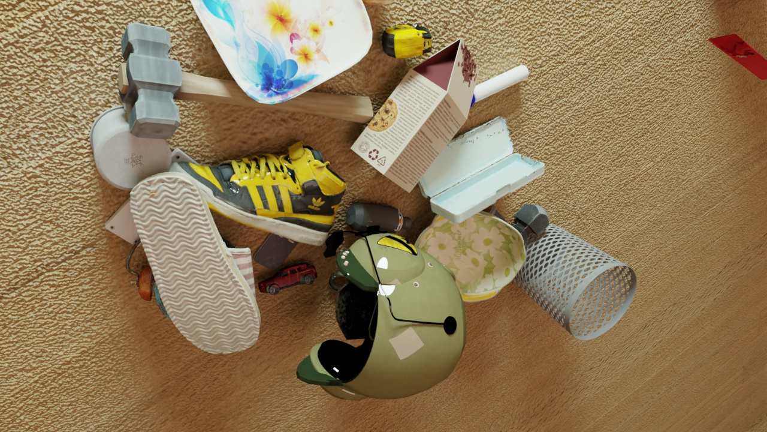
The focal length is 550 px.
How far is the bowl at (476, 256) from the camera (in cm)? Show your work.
Edge pixels: (437, 215), (502, 289)
Actual span across the line of sight ≈ 16.8 cm
Span in the image = √((502 − 437)² + (289 − 215)²) = 98 px
Depth = focal length × actual span / span in the image = 550 × 16.8 / 98 = 94.3 cm
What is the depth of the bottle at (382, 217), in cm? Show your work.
Edge pixels: (345, 220), (412, 221)
Actual span across the line of sight ≈ 10.5 cm
Span in the image = √((412 − 345)² + (221 − 220)²) = 67 px
Depth = focal length × actual span / span in the image = 550 × 10.5 / 67 = 86.2 cm
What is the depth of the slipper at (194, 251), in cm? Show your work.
Edge pixels: (168, 172), (234, 352)
Actual span across the line of sight ≈ 23.6 cm
Span in the image = √((234 − 168)² + (352 − 172)²) = 192 px
Depth = focal length × actual span / span in the image = 550 × 23.6 / 192 = 67.6 cm
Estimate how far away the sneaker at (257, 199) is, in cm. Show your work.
Edge pixels: (172, 153), (338, 207)
Actual span across the line of sight ≈ 22.9 cm
Span in the image = √((338 − 172)² + (207 − 153)²) = 175 px
Depth = focal length × actual span / span in the image = 550 × 22.9 / 175 = 72.0 cm
